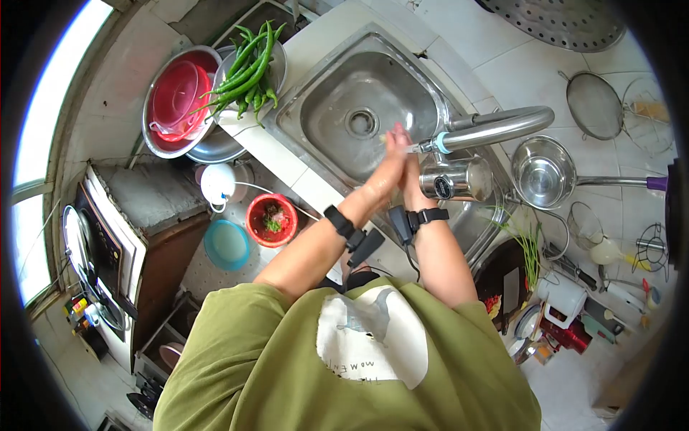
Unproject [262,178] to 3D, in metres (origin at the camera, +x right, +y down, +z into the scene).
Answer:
(-0.524, -0.223, 1.259)

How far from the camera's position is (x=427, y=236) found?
0.37 meters

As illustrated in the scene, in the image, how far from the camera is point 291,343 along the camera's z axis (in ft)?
0.61

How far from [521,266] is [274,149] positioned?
0.87m

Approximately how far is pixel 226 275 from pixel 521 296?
1.76m

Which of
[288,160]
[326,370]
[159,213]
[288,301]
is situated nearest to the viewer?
[326,370]

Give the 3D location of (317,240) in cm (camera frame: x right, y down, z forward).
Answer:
(-4.7, 3.7, 32.9)

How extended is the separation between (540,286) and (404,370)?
1030 mm

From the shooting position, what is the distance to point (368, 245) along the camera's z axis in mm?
345

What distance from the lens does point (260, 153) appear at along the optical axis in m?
0.47

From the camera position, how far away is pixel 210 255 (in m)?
1.27

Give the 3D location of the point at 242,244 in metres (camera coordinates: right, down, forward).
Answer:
(-0.629, 0.168, 1.196)

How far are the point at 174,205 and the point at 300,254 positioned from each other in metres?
0.91

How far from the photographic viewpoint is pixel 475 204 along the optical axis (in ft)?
2.29

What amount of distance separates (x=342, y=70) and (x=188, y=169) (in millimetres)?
1190

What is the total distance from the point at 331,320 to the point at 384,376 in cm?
9.2

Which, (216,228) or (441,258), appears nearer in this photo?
(441,258)

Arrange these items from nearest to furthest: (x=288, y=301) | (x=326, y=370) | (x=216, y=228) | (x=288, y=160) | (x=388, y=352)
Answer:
(x=326, y=370) < (x=388, y=352) < (x=288, y=301) < (x=288, y=160) < (x=216, y=228)

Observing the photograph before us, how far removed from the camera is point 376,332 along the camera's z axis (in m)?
0.24

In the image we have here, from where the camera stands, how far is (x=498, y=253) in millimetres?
591

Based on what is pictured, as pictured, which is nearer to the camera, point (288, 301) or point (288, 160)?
point (288, 301)

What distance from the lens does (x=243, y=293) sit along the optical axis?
0.839 ft

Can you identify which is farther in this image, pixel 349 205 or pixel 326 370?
pixel 349 205
